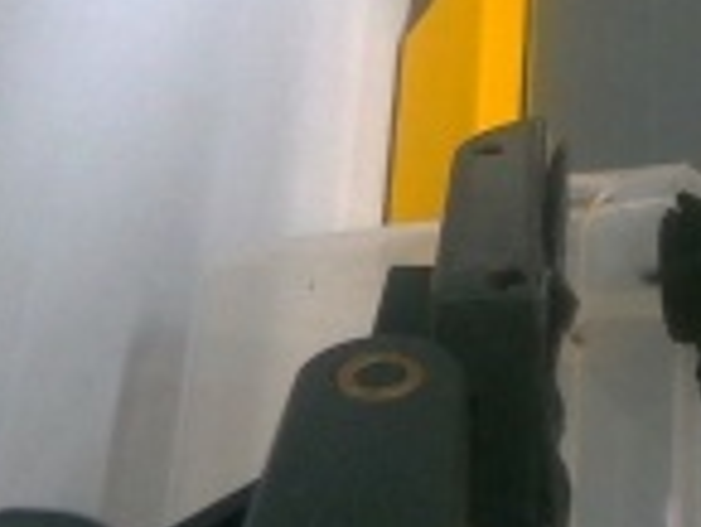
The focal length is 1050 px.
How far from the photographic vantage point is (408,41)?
23.0 cm

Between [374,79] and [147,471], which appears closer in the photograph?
[147,471]

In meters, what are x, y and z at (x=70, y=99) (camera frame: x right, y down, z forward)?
(-0.043, -0.026, 0.172)

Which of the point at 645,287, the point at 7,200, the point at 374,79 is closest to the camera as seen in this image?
the point at 645,287

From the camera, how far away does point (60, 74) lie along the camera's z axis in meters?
0.170

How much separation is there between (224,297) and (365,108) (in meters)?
0.077

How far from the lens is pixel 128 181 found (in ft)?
0.587

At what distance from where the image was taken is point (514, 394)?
0.232ft

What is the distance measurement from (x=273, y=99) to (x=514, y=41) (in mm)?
56

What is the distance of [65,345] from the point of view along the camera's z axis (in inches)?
6.71

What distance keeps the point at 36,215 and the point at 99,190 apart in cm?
1.2

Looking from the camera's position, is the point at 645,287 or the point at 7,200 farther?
the point at 7,200

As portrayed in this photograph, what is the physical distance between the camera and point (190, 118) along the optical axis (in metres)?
0.189

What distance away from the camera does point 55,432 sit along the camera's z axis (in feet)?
0.555

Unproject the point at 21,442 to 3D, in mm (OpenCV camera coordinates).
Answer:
(-47, 25, 165)

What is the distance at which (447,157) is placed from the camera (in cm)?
21.8

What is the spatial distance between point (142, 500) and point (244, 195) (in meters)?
0.055

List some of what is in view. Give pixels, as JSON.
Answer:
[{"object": "clear plastic drawer", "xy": [640, 379]}]
